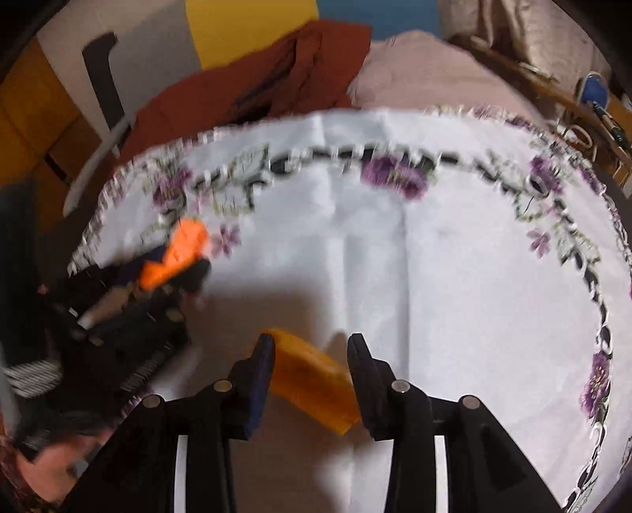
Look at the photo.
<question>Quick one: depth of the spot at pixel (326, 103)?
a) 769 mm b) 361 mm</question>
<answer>b)</answer>
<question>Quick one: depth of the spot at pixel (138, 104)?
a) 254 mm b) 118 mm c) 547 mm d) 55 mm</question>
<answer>c)</answer>
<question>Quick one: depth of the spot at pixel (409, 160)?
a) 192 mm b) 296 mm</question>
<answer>a)</answer>
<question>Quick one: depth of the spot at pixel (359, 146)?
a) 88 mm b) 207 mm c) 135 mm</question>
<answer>b)</answer>
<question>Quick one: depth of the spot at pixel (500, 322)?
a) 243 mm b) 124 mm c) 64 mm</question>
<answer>b)</answer>
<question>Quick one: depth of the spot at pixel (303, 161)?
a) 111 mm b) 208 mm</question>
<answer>b)</answer>
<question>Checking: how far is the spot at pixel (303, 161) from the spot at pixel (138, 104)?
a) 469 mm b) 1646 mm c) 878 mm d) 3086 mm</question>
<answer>c)</answer>
